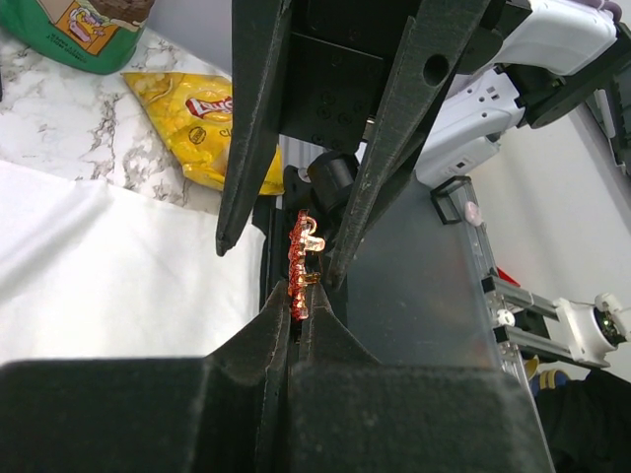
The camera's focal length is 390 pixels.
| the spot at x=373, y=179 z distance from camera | 13.1 cm. |
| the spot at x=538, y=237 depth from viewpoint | 213.4 cm. |
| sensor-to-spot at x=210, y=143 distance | 50.3 cm. |
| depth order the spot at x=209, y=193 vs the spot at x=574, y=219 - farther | The spot at x=574, y=219. |
